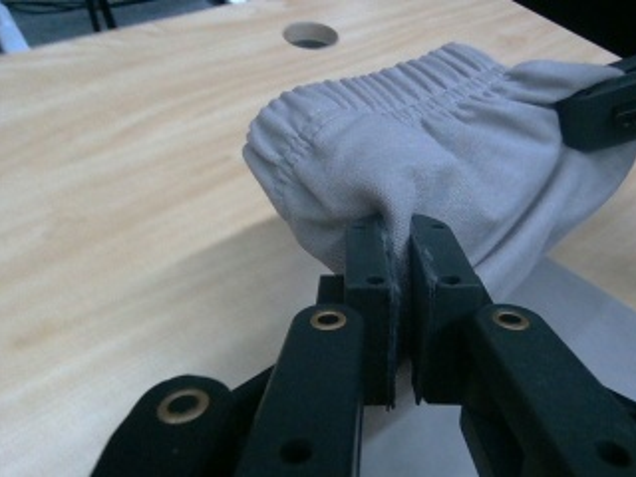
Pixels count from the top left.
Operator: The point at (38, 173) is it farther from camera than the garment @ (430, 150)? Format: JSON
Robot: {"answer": true}
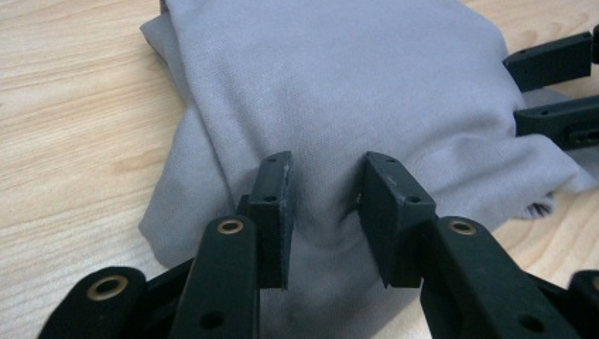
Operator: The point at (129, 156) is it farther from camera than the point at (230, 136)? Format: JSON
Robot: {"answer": true}
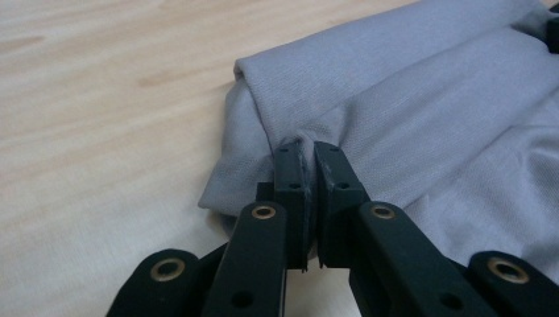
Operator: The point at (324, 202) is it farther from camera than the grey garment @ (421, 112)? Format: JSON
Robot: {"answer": false}
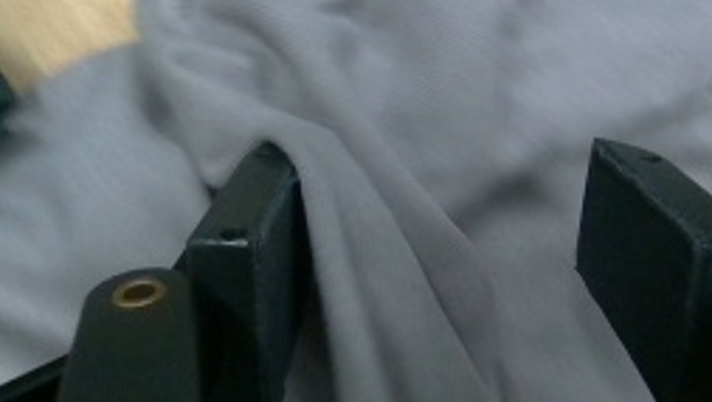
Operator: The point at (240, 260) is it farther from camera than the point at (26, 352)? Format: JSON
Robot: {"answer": false}
